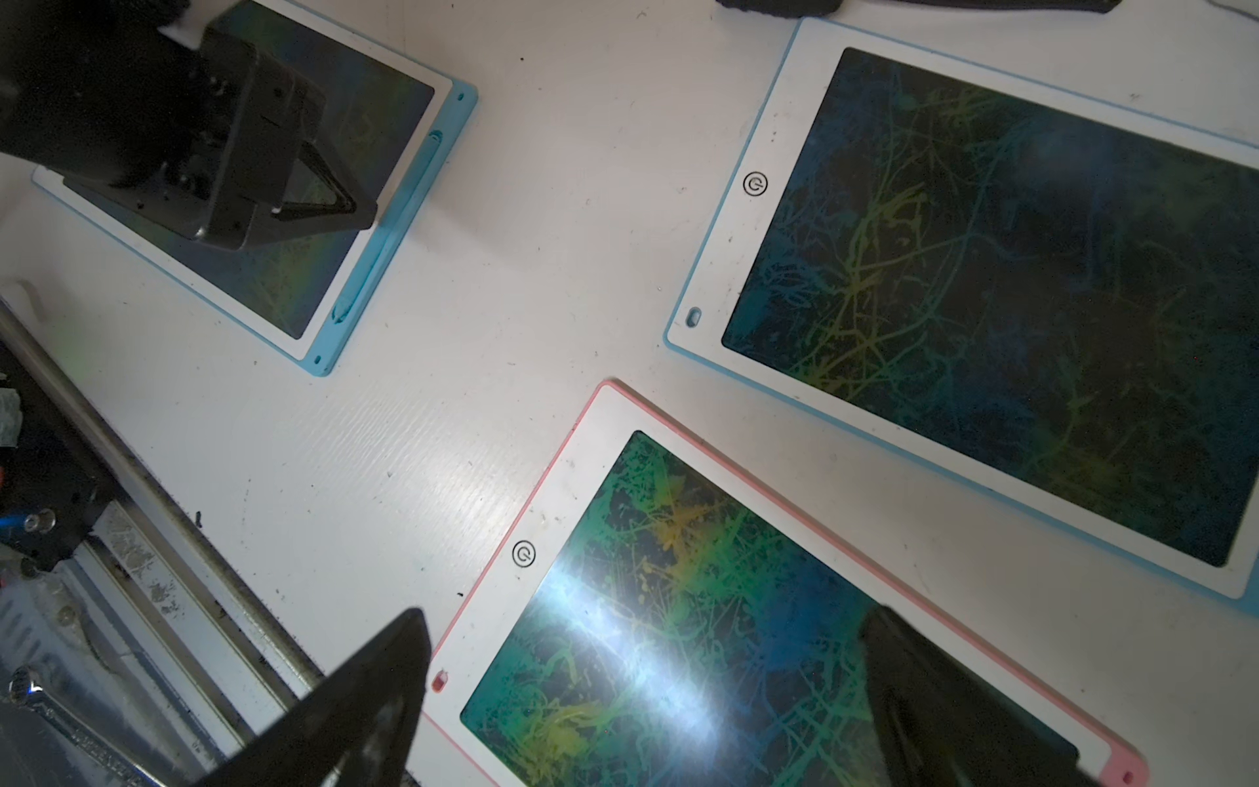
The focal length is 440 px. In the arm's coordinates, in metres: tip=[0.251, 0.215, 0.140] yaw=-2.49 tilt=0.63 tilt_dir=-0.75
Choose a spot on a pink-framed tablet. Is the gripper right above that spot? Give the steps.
Pink-framed tablet: at (649, 648)
Where the gripper would land: (666, 541)
Gap right in the image ~ -0.009 m
Gap up in the image ~ -0.048 m
Image right, in the arm's axes = (cos(yaw), sin(yaw)) = (cos(-2.49), sin(-2.49)) = (-0.795, -0.606)
Image up, in the arm's axes = (-sin(yaw), cos(yaw)) = (0.606, -0.795)
Move = gap right * image right + gap up * image up = -0.009 * (-0.795, -0.606) + (-0.048) * (0.606, -0.795) = (-0.022, 0.044) m
Target = tip + move = (0.251, 0.215) + (-0.022, 0.044) = (0.229, 0.259) m
Length of the move = sqrt((-0.022)**2 + 0.044**2) = 0.049 m
Lined up (within 0.02 m)? 0.049 >= 0.02, so no
